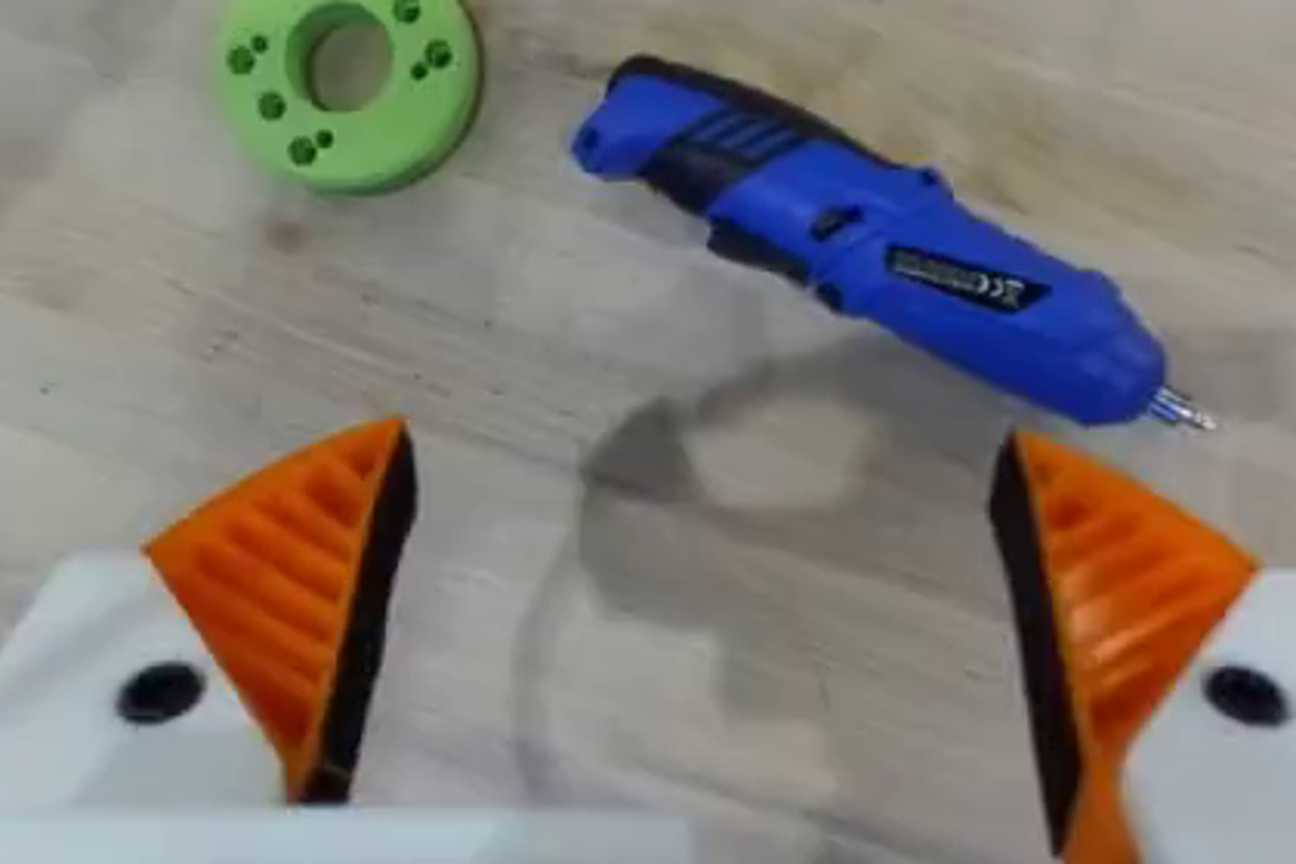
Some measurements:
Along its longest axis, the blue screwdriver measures 19.7cm.
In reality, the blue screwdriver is 5.1cm wide.
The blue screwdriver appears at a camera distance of 35.6cm.
